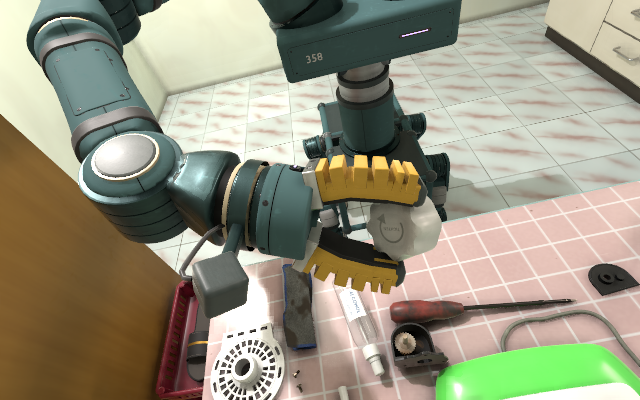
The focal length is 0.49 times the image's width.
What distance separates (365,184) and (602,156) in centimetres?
173.9

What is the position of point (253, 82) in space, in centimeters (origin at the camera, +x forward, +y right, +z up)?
(251.0, -51.6, 91.1)

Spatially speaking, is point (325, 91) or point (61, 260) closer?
point (61, 260)

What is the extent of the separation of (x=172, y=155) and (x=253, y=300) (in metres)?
0.371

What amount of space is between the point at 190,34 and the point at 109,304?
83.59 inches

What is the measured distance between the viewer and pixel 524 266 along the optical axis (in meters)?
0.492

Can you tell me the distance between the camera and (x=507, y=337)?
436 millimetres

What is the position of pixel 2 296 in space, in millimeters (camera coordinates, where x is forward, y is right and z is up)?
(577, -566, -172)

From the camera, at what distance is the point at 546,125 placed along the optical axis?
162.2cm

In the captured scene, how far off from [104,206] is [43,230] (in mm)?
643

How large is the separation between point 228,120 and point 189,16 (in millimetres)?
765

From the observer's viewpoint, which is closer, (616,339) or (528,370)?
(528,370)

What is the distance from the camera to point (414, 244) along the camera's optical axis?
0.228 metres

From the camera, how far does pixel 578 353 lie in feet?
1.249

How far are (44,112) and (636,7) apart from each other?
2.711 meters

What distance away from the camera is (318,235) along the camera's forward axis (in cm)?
24.6

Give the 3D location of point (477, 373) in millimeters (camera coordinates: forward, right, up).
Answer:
(386, 188, -207)

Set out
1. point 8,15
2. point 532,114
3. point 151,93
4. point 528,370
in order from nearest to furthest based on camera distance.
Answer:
point 528,370 < point 8,15 < point 532,114 < point 151,93

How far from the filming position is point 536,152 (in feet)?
5.000

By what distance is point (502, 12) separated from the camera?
7.985 feet

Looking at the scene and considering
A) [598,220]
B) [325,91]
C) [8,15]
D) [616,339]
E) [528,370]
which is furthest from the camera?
[325,91]

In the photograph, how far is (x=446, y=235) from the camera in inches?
21.71

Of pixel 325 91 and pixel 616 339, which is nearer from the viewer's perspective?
pixel 616 339
